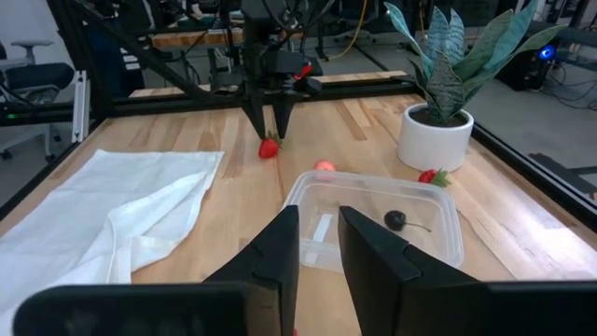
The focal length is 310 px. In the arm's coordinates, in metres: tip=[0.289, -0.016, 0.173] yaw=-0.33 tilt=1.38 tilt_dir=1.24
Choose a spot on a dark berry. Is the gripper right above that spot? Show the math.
Dark berry: pixel (395, 221)
Going straight down, the gripper lands: below the picture
Error right in the picture ≈ 0.095 m
Error up in the picture ≈ 0.180 m
Picture right, in the arm's axes = (cos(yaw), sin(yaw)) = (cos(-0.33), sin(-0.33)) = (0.946, -0.324)
Picture up, in the arm's axes = (-sin(yaw), cos(yaw)) = (0.324, 0.946)
Move = error right × picture right + error up × picture up = 0.095 × (0.946, -0.324) + 0.180 × (0.324, 0.946) = (0.148, 0.139) m
Goal = tip + move = (0.289, -0.016) + (0.148, 0.139) = (0.437, 0.123) m
Distance to move = √(0.148² + 0.139²) = 0.203 m
Lined up (within 0.02 m)? 0.203 ≥ 0.02, so no
